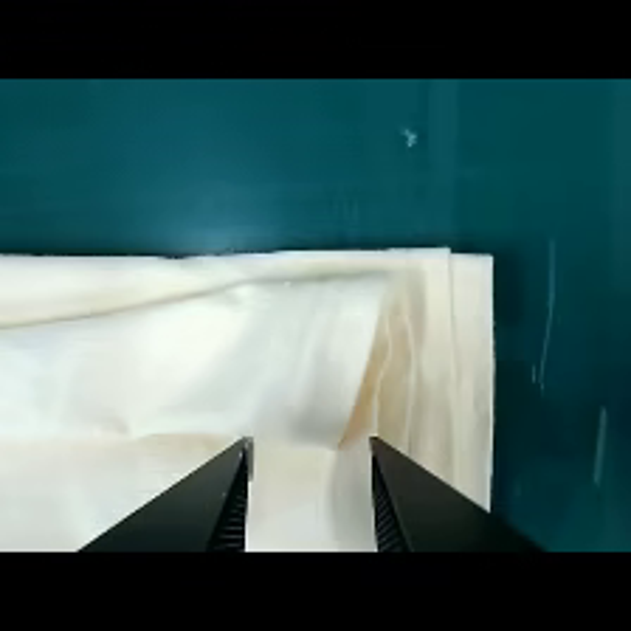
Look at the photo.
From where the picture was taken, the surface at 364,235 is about 20.3 centimeters away.
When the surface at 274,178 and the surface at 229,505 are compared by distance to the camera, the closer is the surface at 229,505.
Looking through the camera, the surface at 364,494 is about 21.3 centimeters away.
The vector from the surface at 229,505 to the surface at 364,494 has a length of 8.6 centimeters.
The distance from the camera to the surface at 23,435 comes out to 23.2 centimeters.
